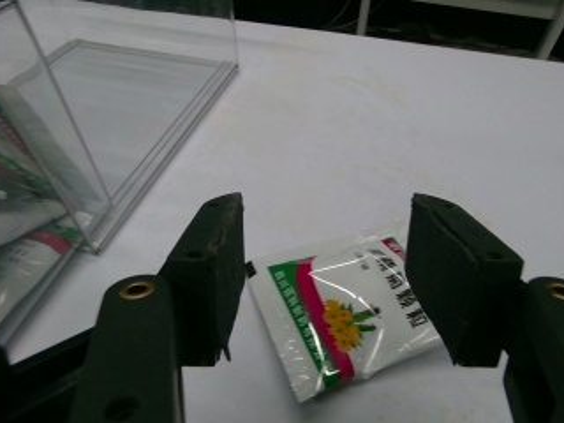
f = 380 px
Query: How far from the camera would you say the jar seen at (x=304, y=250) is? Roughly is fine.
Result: I'd need a view that shows the jar, and this one doesn't.
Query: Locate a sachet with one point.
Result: (x=344, y=311)
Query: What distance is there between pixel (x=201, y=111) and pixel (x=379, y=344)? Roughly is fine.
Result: 19 cm.
